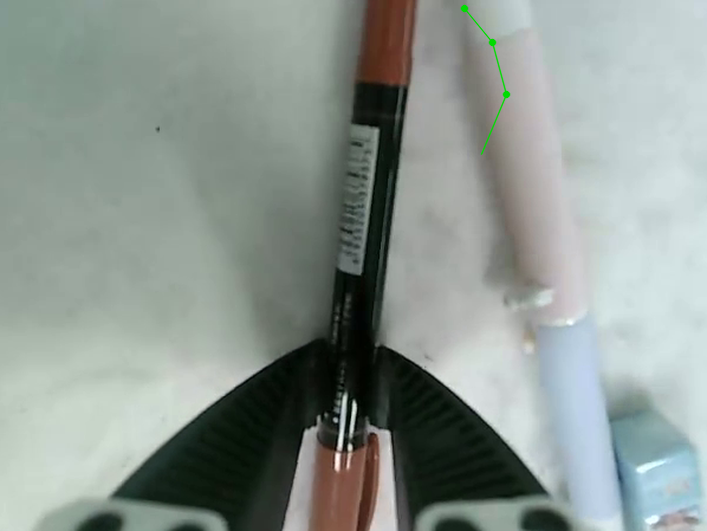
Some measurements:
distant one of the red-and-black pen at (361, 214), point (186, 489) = the red-and-black pen at (361, 214)
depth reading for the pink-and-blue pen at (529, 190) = 0.111 metres
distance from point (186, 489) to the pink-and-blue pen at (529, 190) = 0.086 metres
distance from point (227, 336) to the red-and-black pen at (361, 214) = 0.042 metres
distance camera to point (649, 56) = 0.110 metres
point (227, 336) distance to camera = 0.124 metres
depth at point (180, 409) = 0.129 metres
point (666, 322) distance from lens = 0.135 metres
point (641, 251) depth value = 0.127 metres
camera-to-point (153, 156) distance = 0.106 metres
